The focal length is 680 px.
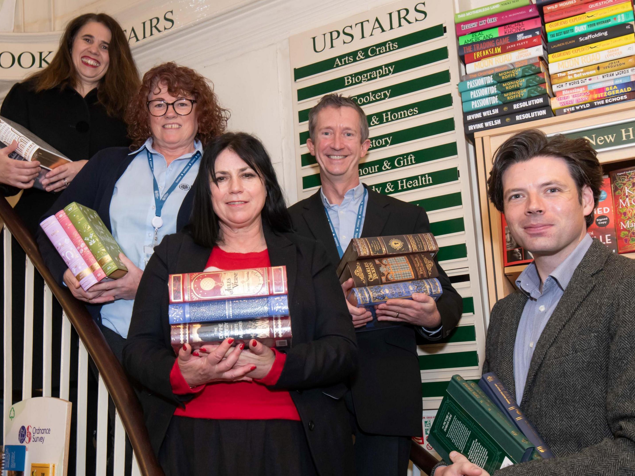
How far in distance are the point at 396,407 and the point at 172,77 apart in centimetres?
142

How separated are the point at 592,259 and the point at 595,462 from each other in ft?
1.51

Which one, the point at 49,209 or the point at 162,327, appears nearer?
the point at 162,327

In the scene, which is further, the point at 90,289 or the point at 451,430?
the point at 90,289

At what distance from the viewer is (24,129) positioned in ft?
8.45

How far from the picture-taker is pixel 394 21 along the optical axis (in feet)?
10.8

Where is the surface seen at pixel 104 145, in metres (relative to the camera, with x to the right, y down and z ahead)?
(-0.91, -0.39, 2.89)

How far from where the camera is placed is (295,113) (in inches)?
137

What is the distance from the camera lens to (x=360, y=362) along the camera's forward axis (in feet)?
7.29

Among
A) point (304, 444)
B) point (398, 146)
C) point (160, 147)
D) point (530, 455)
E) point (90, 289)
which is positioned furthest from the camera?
point (398, 146)

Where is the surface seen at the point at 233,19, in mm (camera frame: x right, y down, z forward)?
(-466, -1218, 3773)

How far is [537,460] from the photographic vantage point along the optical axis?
1.39 m

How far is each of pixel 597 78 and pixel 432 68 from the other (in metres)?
0.81

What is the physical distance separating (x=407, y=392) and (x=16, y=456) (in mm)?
1213

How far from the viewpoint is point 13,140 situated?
2492mm

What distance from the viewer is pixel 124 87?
3.05 meters

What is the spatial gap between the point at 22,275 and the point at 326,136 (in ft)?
4.28

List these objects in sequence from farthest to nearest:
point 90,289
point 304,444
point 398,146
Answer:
1. point 398,146
2. point 90,289
3. point 304,444

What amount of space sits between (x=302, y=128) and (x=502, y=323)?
1.91 meters

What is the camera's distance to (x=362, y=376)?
2.19 metres

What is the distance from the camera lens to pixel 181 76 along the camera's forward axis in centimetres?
250

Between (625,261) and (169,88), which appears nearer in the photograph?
(625,261)

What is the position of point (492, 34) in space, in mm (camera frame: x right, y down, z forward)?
(727, -848, 2823)
